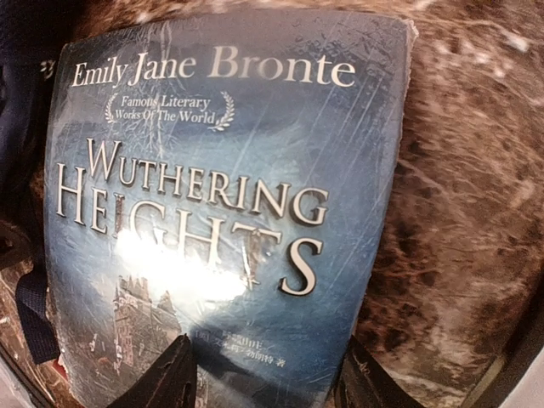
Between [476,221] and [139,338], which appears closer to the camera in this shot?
[476,221]

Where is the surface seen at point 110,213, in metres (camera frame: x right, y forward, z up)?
(-0.058, 0.101, -0.003)

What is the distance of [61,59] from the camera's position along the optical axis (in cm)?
10.7

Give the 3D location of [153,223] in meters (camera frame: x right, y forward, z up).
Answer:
(-0.038, 0.094, -0.006)

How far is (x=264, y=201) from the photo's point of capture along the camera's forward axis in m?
0.081

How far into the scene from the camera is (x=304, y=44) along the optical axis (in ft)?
0.241

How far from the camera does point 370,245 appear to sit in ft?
0.243

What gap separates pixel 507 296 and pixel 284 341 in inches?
3.30

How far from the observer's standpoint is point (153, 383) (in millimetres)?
63

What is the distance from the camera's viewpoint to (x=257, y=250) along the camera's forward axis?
83 mm

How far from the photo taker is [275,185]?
79 millimetres

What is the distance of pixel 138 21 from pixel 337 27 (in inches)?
3.99

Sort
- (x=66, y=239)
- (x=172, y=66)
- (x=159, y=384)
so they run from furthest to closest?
(x=66, y=239) > (x=172, y=66) > (x=159, y=384)

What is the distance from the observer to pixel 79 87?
0.102 meters

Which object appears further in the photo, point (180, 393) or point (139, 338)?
point (139, 338)

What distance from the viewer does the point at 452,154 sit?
81 mm

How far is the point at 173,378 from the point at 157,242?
0.148 ft

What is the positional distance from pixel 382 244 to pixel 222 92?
70 mm

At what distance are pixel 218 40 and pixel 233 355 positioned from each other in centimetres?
10.3

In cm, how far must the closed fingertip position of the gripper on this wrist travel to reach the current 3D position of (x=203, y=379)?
2.8

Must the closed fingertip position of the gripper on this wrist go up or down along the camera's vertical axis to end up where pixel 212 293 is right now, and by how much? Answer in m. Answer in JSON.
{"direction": "up", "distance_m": 0.023}

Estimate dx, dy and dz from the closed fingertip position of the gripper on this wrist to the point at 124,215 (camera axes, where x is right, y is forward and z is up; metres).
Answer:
(-0.051, 0.005, 0.048)

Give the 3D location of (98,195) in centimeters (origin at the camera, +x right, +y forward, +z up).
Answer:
(-6.5, 10.2, 0.3)

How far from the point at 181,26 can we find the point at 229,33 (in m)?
0.020

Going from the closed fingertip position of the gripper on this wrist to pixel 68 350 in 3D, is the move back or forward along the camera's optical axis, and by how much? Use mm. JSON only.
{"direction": "forward", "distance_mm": 34}

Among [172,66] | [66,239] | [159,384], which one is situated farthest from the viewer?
[66,239]

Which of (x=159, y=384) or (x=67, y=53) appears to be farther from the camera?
(x=67, y=53)
